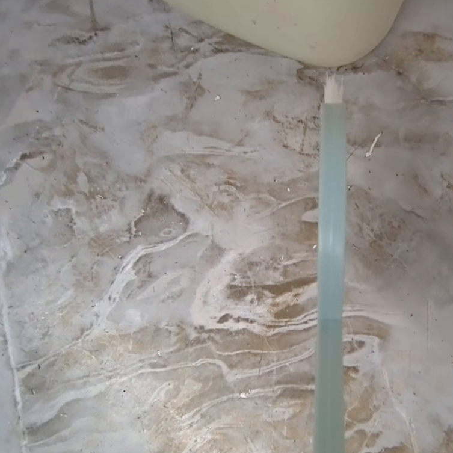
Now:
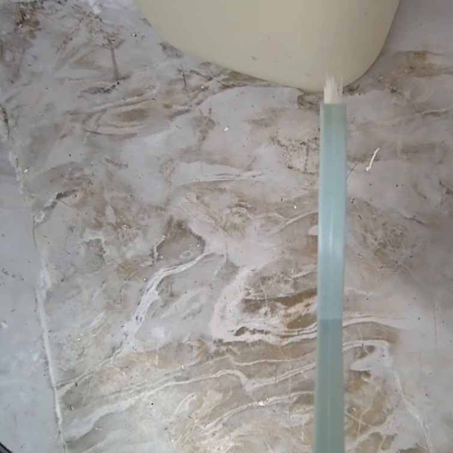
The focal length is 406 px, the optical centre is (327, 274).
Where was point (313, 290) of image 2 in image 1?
[304, 281]
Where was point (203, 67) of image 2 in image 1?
[193, 25]
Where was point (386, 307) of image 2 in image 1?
[378, 302]
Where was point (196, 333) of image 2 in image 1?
[175, 318]
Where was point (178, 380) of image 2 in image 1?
[153, 367]
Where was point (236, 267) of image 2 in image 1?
[221, 250]
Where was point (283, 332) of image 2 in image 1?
[269, 322]
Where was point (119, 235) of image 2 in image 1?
[92, 206]
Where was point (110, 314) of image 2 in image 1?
[80, 292]
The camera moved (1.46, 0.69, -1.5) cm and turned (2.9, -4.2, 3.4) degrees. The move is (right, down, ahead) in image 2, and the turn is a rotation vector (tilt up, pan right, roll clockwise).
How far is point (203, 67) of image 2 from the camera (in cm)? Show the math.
In image 1: (193, 25)
Lens distortion: small, but non-square pixels can throw off triangulation
Estimated depth ≈ 30.7 cm
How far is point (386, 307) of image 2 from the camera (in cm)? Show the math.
In image 1: (378, 302)
Lens distortion: small
Without the rotation = (378, 302) rotated by (-2.9, 4.2, -3.4) degrees = (411, 319)
Parallax in x = 411 - 386 = 25 px
Pixels from centre = 411 - 327 = 84 px
Depth = (focal length * move right - pixels from centre * move ahead) / parallax = (406 * 1.46 - 84 * (-1.5)) / 25 = (592.76 - (-126)) / 25 = 718.76 / 25 = 28.8 cm
